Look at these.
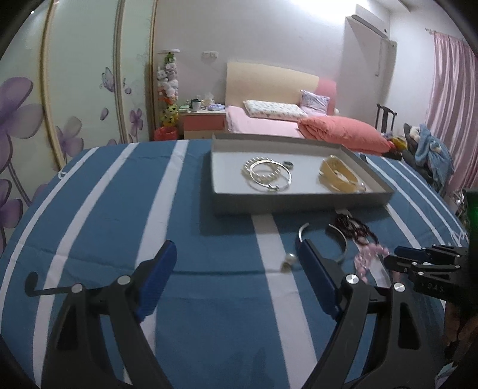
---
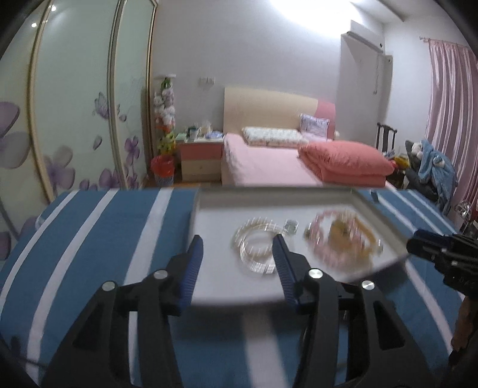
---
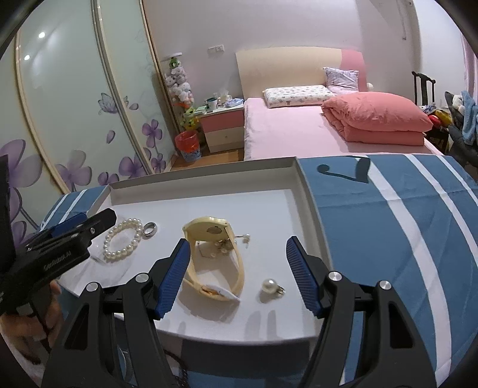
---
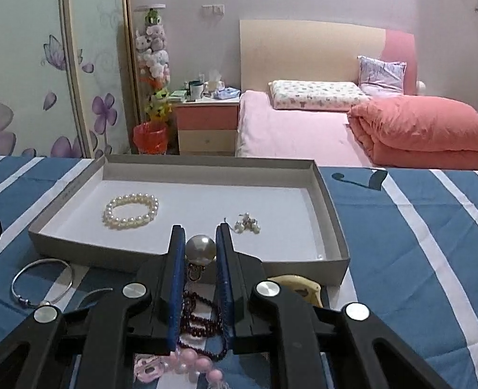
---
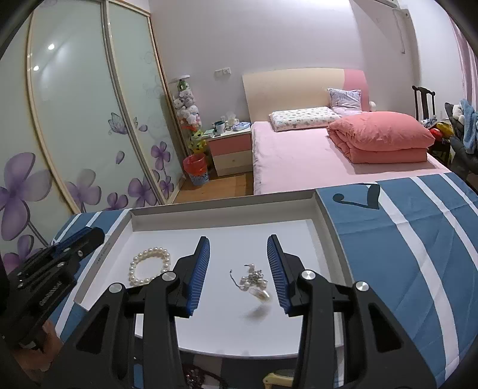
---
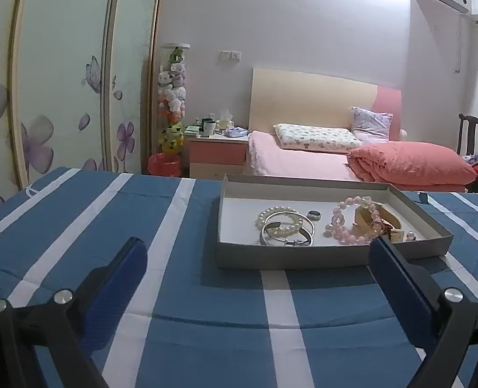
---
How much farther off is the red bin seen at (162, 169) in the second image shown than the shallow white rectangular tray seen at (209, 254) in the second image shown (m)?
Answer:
about 1.521m
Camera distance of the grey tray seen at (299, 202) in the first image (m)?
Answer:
about 0.227m
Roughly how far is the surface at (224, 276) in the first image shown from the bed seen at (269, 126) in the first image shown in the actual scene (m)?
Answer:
about 1.571m
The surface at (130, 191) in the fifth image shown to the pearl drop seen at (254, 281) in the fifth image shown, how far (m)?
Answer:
about 1.362m
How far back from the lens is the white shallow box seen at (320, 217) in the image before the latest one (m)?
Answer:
about 0.228m
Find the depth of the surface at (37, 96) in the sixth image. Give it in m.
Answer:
about 0.774m
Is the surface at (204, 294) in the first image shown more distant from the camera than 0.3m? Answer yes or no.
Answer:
no
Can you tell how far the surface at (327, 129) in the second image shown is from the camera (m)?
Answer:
about 2.117m
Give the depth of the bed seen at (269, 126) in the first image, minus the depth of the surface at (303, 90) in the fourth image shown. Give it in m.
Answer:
-0.266m
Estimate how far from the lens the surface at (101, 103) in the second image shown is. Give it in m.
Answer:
about 0.889m
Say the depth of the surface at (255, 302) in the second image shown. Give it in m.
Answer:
about 0.135m
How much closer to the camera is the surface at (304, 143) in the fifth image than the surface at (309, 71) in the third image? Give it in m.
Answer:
0.284m
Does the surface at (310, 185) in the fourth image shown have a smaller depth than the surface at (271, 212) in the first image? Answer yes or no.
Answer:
no
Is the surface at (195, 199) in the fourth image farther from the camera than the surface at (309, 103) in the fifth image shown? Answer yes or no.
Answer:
no
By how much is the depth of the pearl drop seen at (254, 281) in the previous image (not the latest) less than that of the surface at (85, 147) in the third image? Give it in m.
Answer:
0.651m
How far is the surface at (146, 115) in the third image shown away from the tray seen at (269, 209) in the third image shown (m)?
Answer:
about 1.751m
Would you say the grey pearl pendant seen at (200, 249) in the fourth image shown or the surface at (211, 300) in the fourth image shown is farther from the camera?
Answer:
the surface at (211, 300) in the fourth image shown
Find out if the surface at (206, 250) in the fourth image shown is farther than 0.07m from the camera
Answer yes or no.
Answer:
yes
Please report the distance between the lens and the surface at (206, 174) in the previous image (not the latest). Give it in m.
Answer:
about 1.968m
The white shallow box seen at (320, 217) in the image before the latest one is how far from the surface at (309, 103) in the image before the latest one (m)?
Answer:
about 1.960m
